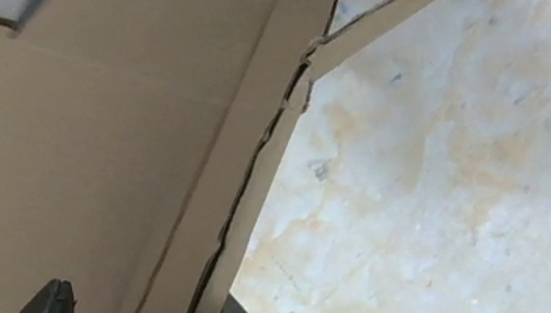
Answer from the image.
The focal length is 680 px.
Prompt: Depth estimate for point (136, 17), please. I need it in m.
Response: Point (136, 17) sits about 0.176 meters away.

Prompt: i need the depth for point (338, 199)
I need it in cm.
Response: Close to 35.3 centimeters.

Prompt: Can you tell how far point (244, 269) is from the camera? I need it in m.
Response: It's roughly 0.346 meters from the lens.

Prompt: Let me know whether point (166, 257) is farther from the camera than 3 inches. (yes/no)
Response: yes

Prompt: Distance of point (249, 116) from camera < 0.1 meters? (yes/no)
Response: no

